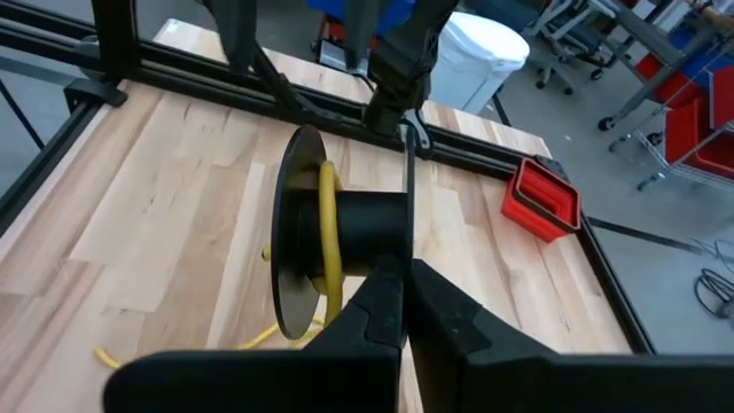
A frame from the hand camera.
Prompt: Guess how far the small black spool near (343, 224) is from the lens.
[A] 3 inches
[B] 5 inches
Response: B

Prompt: Horizontal alignment with the small black spool near (343, 224) requires moving which way, left or right?
[A] left
[B] right
Response: A

